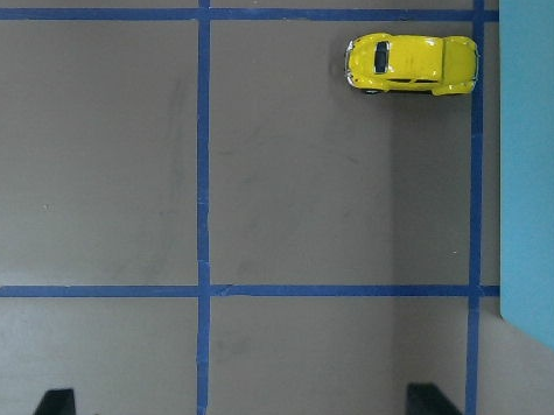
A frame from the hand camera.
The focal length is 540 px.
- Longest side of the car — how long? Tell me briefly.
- The actual length of the car is close to 4.3 inches.
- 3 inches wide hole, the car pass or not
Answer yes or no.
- Yes
